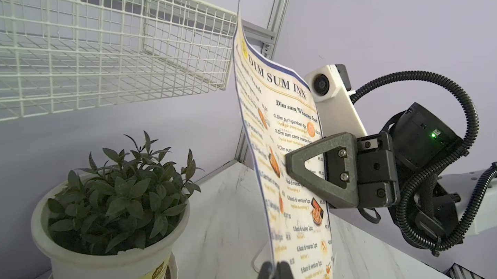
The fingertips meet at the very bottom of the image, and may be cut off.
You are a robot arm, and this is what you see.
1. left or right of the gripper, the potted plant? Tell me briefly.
Left, as far as I can tell.
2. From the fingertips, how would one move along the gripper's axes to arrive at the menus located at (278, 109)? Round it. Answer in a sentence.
The move is 0 centimetres left, 2 centimetres up and 12 centimetres forward.
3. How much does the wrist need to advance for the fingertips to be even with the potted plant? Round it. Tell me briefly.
Estimated 14 centimetres.
